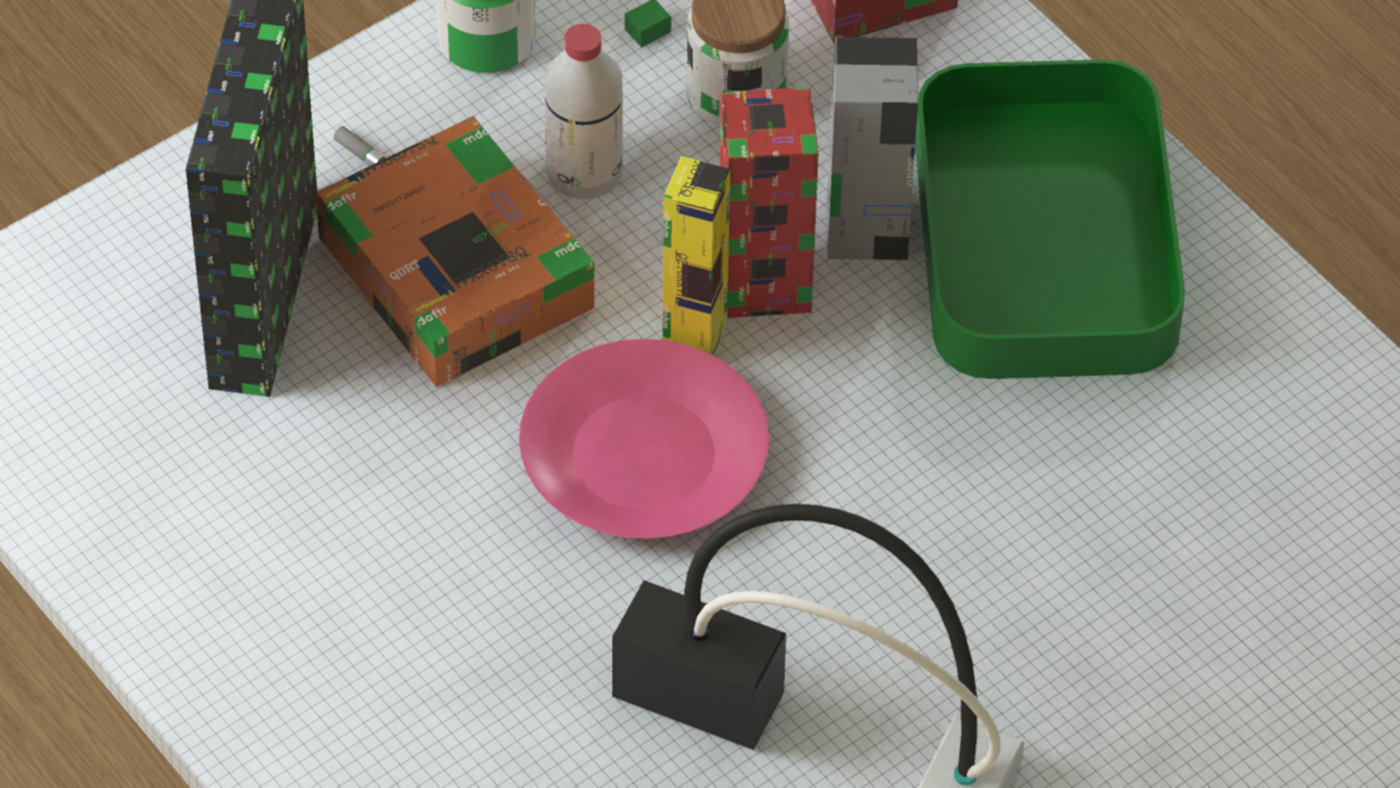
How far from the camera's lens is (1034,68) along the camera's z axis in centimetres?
444.3

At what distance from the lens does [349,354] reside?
4312 millimetres

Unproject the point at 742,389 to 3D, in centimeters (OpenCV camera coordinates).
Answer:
(3.4, -0.4, 426.5)

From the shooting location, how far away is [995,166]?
443.7cm

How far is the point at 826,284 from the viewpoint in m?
4.36

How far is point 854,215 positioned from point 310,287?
454 millimetres

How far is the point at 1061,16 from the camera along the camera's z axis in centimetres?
557.2

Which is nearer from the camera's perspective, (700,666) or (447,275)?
(700,666)

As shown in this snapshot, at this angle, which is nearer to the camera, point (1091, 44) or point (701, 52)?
point (701, 52)

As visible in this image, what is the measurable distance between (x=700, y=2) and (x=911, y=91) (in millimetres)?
258

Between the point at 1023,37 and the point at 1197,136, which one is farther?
the point at 1197,136

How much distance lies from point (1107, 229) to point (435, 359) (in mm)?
581

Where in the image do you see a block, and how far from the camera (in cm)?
[647,22], 450.6 cm

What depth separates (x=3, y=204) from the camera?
5400 mm

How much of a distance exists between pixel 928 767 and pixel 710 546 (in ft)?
0.79

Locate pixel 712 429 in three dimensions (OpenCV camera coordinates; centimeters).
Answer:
(1.0, 2.9, 426.2)

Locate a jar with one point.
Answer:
(734,50)

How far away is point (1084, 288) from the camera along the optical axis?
435.8cm

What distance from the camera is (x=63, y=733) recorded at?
5005 mm
